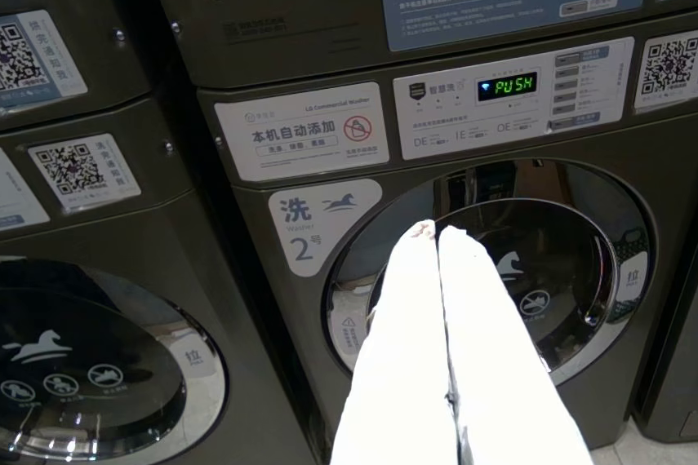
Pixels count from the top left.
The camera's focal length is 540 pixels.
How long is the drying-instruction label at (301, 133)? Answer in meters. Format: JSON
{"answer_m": 0.188}
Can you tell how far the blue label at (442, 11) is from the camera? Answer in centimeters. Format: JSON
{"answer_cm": 55.2}
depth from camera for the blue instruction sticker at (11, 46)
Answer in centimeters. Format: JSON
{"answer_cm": 53.8}
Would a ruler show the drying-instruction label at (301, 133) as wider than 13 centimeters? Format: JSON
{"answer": false}
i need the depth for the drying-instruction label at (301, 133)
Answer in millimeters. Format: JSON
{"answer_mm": 633}
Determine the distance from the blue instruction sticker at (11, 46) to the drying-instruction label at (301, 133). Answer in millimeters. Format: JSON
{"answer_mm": 302}
